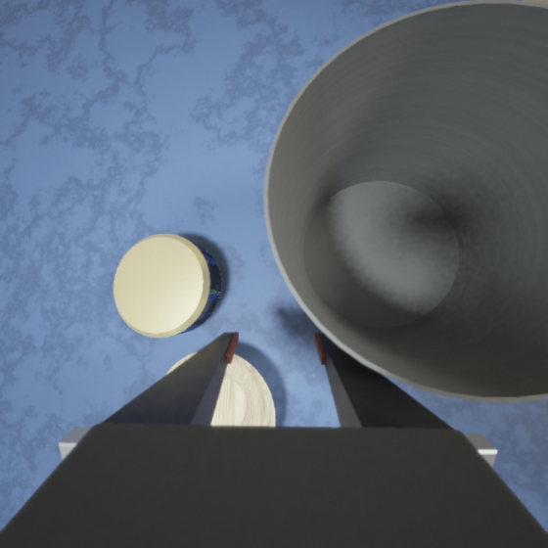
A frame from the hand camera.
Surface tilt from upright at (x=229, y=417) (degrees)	90
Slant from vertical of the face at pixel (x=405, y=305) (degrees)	90
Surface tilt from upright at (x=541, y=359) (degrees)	2
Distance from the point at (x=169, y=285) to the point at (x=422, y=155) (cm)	21
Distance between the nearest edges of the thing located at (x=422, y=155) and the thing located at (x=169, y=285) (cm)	7
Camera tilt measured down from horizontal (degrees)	79
